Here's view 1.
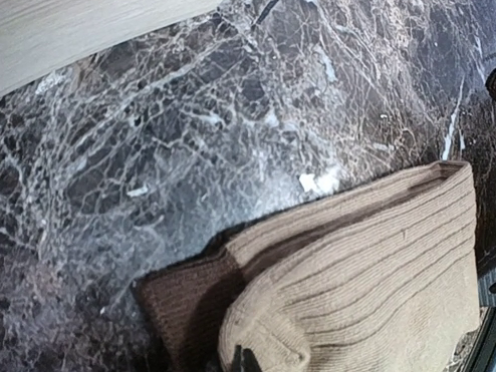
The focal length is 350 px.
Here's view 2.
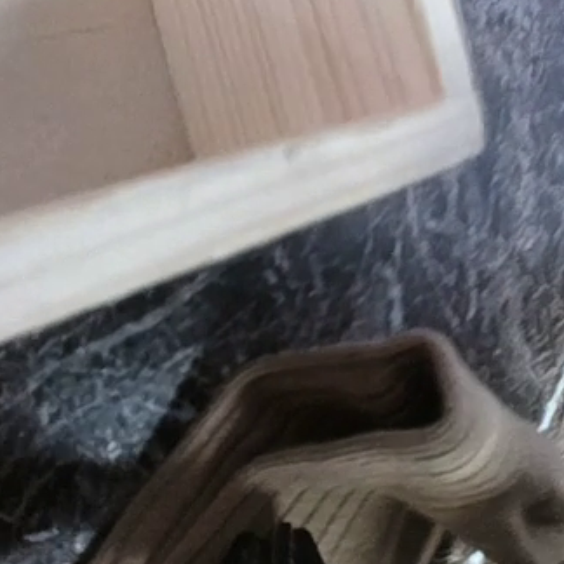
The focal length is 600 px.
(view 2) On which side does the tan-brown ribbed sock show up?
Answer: right
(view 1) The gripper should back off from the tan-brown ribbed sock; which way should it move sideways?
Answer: left
